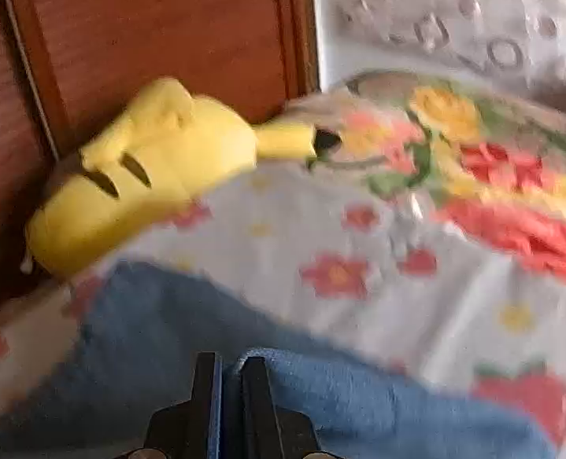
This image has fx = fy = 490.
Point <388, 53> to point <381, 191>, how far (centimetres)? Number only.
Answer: 139.9
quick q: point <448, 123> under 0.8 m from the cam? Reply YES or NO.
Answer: NO
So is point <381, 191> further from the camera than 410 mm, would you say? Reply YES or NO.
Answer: YES
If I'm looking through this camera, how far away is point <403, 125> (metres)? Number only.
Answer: 1.126
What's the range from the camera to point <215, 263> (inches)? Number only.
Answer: 15.7
